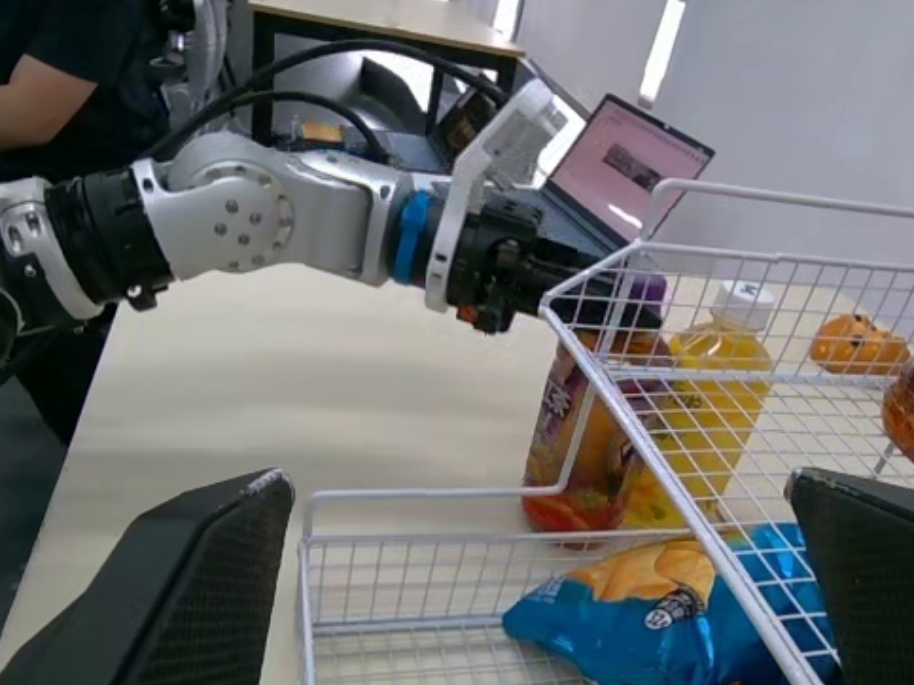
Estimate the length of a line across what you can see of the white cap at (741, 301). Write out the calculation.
Actual size ≈ 2.9 cm
Edges: (718, 293), (771, 313)
Apparent size = √((771 − 718)² + (313 − 293)²) = 57 px
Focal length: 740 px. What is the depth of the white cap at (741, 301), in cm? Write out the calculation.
Distance = focal length × actual size / apparent size = 740 × 2.9 / 57 = 37.6 cm
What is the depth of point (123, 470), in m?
0.402
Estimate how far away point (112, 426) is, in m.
0.429
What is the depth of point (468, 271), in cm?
36.1
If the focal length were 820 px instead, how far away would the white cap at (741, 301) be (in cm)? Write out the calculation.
Distance = focal length × actual size / apparent size = 820 × 2.9 / 57 = 41.7 cm
